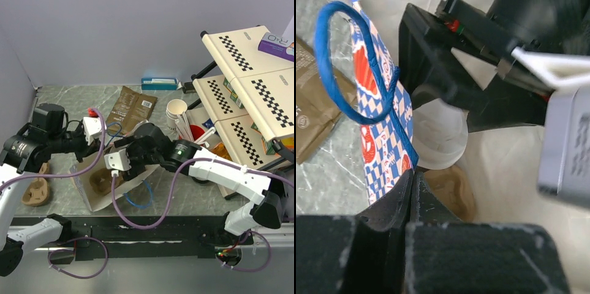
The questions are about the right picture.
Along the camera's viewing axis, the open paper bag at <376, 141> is 17.6 cm out.
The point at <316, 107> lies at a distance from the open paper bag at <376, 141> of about 36.0 cm.
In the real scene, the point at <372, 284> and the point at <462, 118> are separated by 20.9 cm, point to point.
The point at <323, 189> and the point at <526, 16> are 47.2 cm apart.
